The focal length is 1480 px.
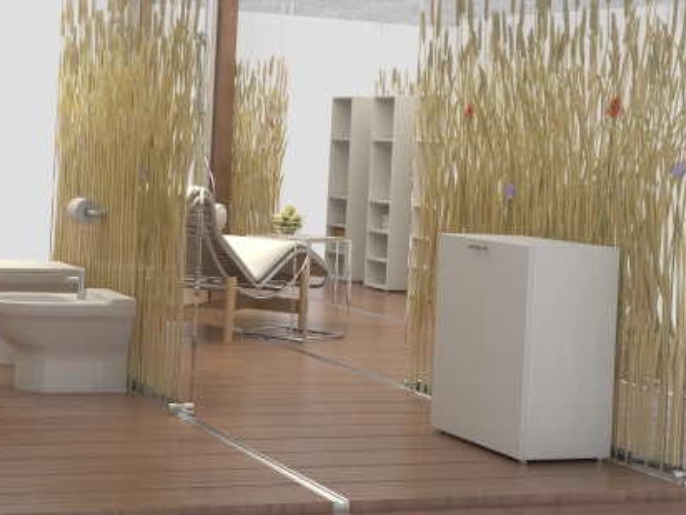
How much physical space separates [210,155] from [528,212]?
20.3 feet

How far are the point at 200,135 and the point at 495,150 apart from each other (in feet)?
3.90

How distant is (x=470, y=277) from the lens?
535cm

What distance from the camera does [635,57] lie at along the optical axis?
5.12 meters

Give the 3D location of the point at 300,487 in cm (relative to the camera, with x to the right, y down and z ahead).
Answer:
(-13, 68, 449)

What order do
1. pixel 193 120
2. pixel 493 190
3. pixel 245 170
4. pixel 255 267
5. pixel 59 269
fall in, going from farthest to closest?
pixel 245 170 → pixel 255 267 → pixel 59 269 → pixel 493 190 → pixel 193 120

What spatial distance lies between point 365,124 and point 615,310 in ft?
22.1

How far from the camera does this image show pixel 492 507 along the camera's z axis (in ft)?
15.0

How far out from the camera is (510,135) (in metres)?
5.80

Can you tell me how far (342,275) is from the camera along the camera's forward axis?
1205 cm

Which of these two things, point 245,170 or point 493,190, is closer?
point 493,190

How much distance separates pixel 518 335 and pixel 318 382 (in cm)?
167

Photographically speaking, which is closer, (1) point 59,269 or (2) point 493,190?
(2) point 493,190

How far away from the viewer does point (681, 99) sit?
16.1ft

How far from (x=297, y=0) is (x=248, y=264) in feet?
31.4

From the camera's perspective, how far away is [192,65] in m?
5.55

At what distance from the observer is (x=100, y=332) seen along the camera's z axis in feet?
19.3

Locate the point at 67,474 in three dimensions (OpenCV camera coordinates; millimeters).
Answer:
(-828, 652, 4439)

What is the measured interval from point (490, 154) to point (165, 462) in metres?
1.98

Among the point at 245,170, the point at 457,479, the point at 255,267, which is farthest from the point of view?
the point at 245,170

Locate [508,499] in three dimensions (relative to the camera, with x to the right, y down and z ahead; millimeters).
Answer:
(490, 722, 4613)

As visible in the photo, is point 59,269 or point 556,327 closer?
point 556,327

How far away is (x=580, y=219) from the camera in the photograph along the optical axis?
539 cm
